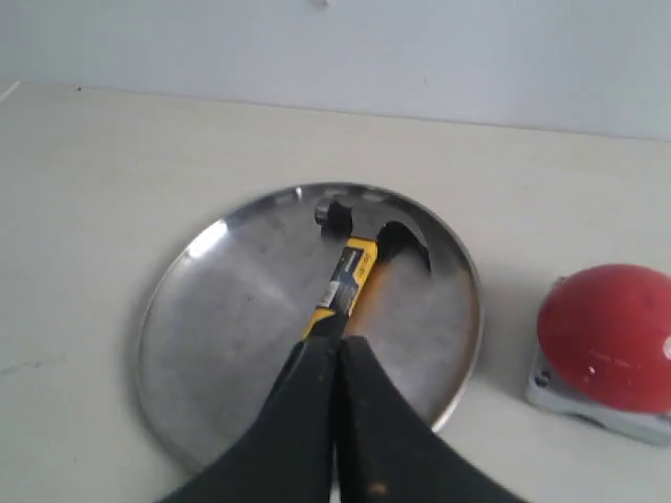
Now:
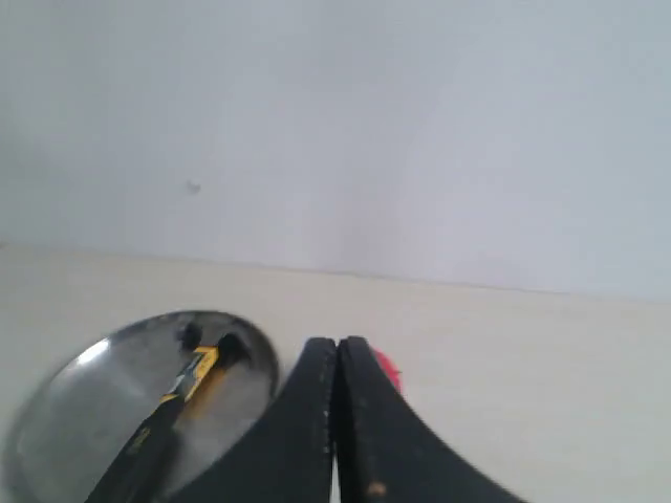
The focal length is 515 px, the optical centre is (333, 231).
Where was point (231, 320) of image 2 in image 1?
[386, 198]
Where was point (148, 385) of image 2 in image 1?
[289, 284]
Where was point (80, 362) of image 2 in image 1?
[193, 251]
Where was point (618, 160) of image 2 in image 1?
out of view
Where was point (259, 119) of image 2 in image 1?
out of view
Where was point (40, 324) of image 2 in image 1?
[141, 191]
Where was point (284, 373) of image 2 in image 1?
[478, 281]
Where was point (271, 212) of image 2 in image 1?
[445, 30]
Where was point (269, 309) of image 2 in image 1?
[439, 179]
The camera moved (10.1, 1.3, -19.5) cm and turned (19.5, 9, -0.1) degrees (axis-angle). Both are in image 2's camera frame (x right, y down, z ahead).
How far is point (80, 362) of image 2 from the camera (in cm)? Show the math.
Match in image 1: (193, 251)
Lens distortion: small
Corrected for the turn = (193, 251) rotated by (-19.5, -9, 0.1) degrees = (85, 443)
Disparity in y = 443 - 362 = 81 px
Pixels from centre = 443 - 231 = 212 px
Depth = (focal length · move down - pixels from centre · move ahead) / disparity = (515 · 1.3 - 212 · (-19.5)) / 81 = (669.5 - (-4134)) / 81 = 4803.5 / 81 = 59.3 cm
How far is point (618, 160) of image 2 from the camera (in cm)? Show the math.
Match in image 1: out of view, so can't triangulate
Estimated depth ≈ 49.8 cm
